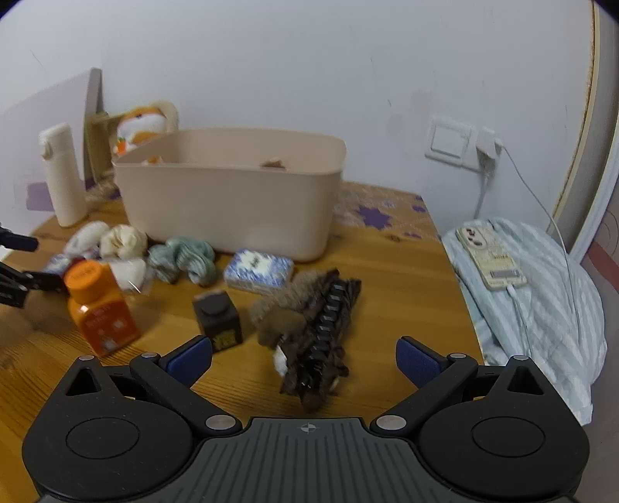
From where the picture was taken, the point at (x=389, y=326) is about 0.273 m away.
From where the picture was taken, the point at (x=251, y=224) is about 0.294 m away.
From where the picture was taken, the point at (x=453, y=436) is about 0.049 m away.
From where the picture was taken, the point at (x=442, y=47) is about 0.377 m away.
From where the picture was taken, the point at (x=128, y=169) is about 0.263 m away.
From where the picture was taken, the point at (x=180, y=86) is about 0.479 m away.
